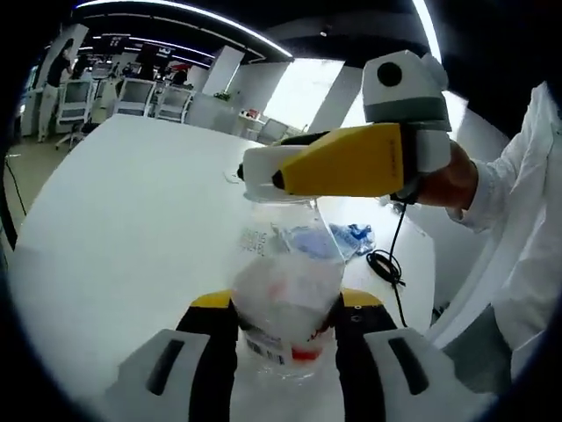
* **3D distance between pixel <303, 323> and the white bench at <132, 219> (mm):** 264
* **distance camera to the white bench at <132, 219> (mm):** 198
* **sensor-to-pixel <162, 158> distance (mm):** 384
